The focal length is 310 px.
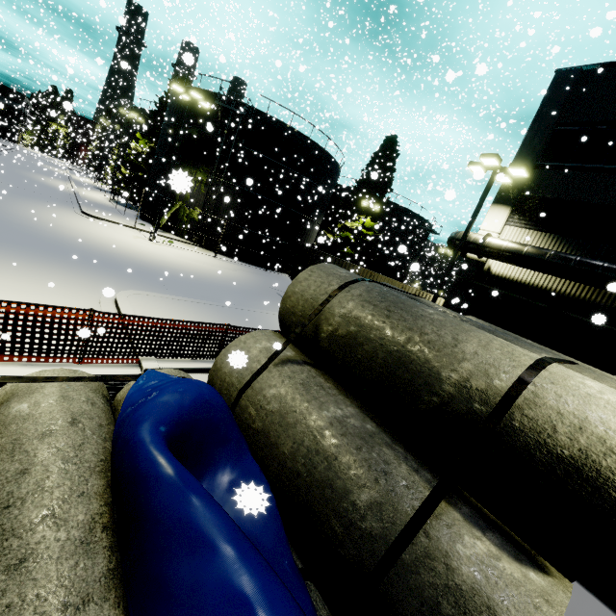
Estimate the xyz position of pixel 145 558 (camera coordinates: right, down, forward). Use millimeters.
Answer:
(-889, 1375, 1688)

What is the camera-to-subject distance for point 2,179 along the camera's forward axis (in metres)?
23.6

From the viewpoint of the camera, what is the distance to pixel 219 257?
26156 mm

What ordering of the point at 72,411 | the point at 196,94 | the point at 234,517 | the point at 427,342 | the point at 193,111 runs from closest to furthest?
the point at 234,517 → the point at 72,411 → the point at 427,342 → the point at 196,94 → the point at 193,111

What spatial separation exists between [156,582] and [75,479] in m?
1.10

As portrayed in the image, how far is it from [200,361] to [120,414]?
5250 millimetres

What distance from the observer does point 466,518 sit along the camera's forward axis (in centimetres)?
328

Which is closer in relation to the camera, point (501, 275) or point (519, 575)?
point (519, 575)

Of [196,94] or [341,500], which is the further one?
[196,94]

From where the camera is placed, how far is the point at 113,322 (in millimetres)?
6414

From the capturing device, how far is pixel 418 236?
42125mm

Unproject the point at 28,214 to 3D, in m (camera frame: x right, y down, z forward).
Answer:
(-15.19, -5.10, 16.73)

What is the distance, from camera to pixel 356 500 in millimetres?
3514

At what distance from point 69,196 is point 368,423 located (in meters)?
34.5

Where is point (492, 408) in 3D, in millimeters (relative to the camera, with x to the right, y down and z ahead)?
(2083, 1137, 3480)

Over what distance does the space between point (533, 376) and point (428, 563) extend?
226 cm

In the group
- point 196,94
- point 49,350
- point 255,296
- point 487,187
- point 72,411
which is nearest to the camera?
point 72,411

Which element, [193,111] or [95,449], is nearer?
[95,449]

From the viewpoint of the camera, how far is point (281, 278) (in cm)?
2831

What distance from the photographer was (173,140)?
26969mm

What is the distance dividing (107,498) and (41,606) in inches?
27.5

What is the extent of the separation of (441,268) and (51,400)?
86245mm

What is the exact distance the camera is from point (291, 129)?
85.5ft
